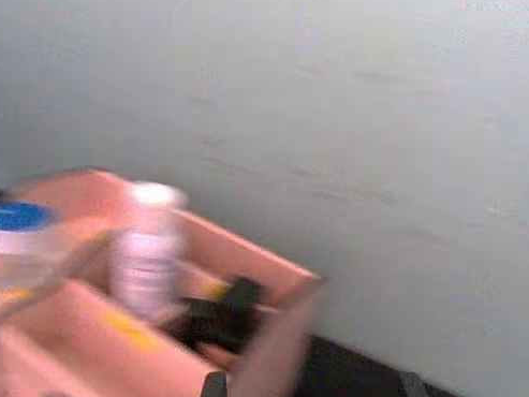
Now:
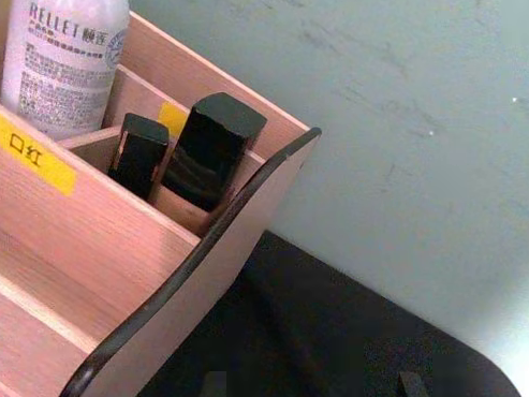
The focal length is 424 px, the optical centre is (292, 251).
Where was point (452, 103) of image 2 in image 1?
[445, 222]
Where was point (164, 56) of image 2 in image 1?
[217, 241]
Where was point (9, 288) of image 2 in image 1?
out of view
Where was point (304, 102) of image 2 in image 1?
[331, 240]
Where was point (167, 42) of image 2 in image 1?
[218, 233]
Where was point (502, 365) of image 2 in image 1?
out of view
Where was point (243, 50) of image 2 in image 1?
[281, 212]
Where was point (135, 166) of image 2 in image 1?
[192, 331]
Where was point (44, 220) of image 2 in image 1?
[146, 370]
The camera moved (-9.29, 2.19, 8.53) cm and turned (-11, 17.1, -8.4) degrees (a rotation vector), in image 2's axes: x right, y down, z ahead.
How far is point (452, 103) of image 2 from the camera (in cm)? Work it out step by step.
Same point in image 1: (445, 222)
Lens distortion: small
Without the rotation = (445, 222) rotated by (11, -17.1, 8.4) degrees = (323, 155)
Shift in x = 323 - 452 = -129 px
Pixels from centre = 323 - 292 = 31 px
Depth = (focal length · move right - pixels from centre · move ahead) / shift = (424 · (-9.29) - 31 · 8.53) / (-129) = (-3938.96 - 264.43) / (-129) = -4203.39 / (-129) = 32.6 cm
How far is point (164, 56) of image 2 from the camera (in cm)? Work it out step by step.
Same point in image 1: (217, 241)
Lens distortion: small
Without the rotation = (217, 241) rotated by (11, -17.1, 8.4) degrees = (80, 130)
Shift in x = 80 - 164 = -84 px
Pixels from centre = 80 - 292 = -212 px
Depth = (focal length · move right - pixels from centre · move ahead) / shift = (424 · (-9.29) - (-212) · 8.53) / (-84) = (-3938.96 - (-1808.36)) / (-84) = -2130.6 / (-84) = 25.4 cm
